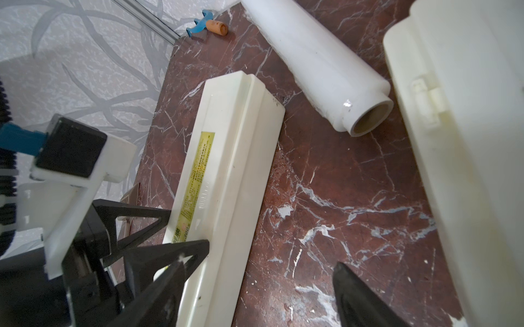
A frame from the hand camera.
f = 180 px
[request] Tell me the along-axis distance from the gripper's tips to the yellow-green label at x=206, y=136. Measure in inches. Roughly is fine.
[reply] About 6 in.
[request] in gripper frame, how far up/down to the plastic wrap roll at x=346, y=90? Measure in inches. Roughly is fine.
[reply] 3 in up.
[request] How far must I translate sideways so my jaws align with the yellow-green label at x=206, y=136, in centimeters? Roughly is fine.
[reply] 6 cm to the left.
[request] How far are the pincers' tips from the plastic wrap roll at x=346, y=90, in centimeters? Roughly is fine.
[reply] About 15 cm.
